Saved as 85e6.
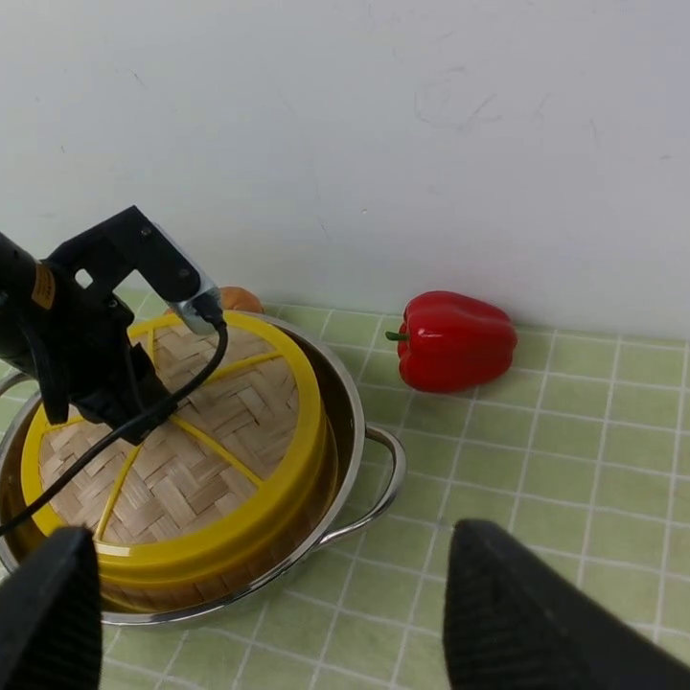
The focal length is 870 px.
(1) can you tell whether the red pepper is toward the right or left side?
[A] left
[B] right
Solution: [B] right
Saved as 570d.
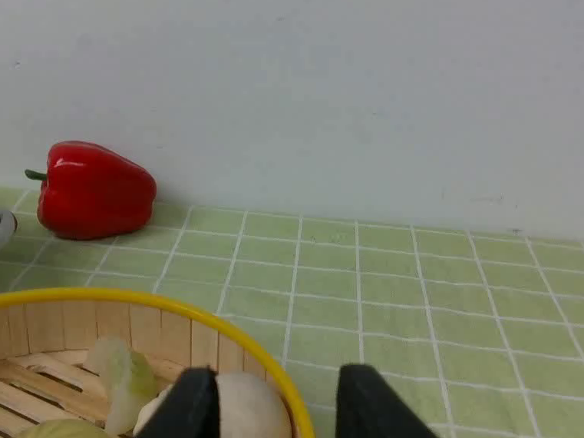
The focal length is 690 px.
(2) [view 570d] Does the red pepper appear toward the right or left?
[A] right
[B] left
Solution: [B] left
